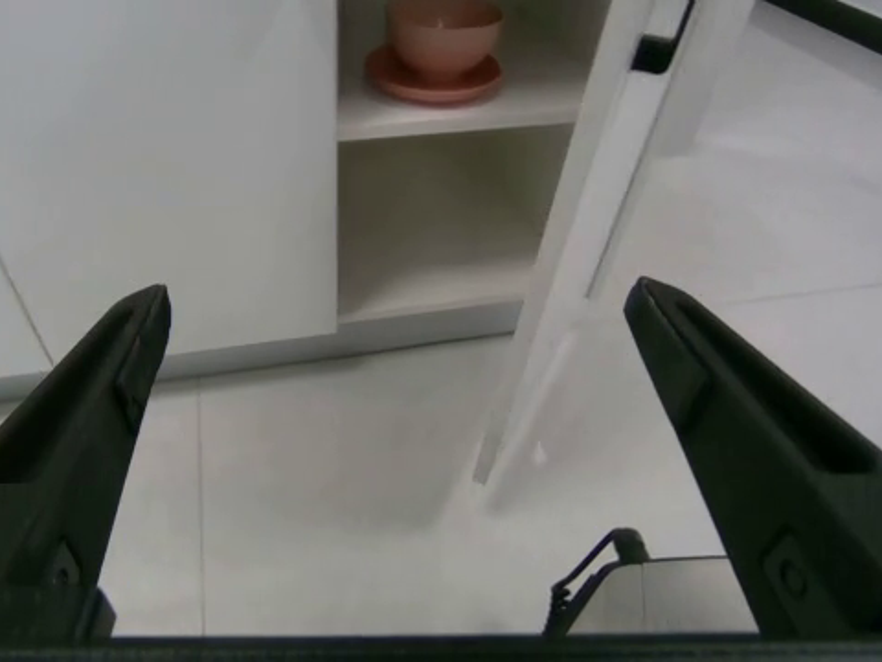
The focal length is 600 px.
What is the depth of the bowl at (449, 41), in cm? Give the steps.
True size ≈ 12.9 cm
Endpoints: (388, 41), (497, 41)
Size in the image = 497 − 388 = 109 px
Depth = focal length × true size / size in the image = 600 × 12.9 / 109 = 71.0 cm
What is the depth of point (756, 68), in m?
1.893
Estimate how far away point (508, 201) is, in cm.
105.2
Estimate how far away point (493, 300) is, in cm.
91.1
